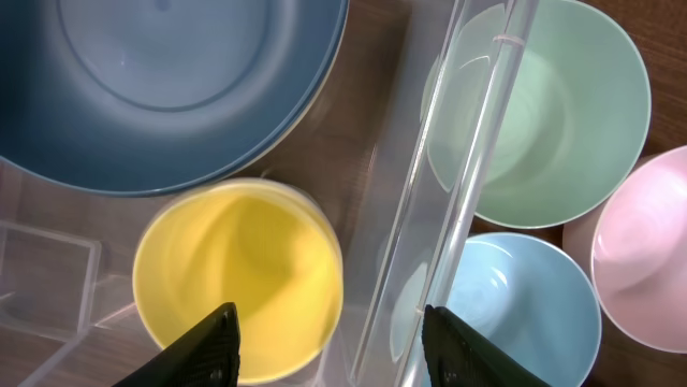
distance gripper fingertips→the light blue bowl @ (523, 297)?
(a) 19.4 centimetres
(b) 10.3 centimetres
(c) 5.4 centimetres
(d) 36.7 centimetres
Answer: (a)
tool tip to the container @ (349, 157), distance please
(a) 31.2 centimetres
(b) 14.7 centimetres
(c) 7.0 centimetres
Answer: (b)
